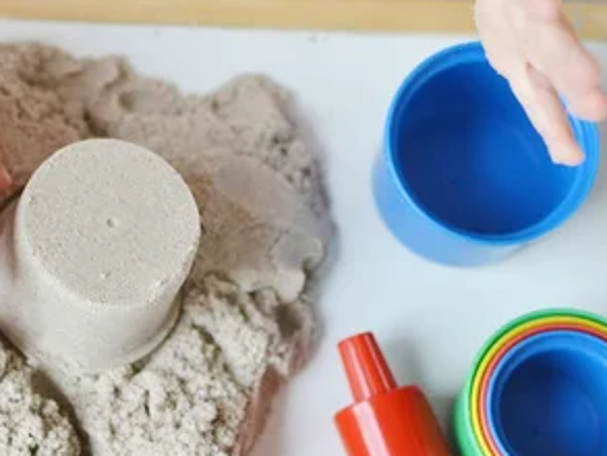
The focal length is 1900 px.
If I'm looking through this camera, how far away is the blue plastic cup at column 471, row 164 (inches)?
24.1 in.
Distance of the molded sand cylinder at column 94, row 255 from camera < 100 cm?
Yes.
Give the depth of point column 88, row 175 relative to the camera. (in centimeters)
55.3 cm.
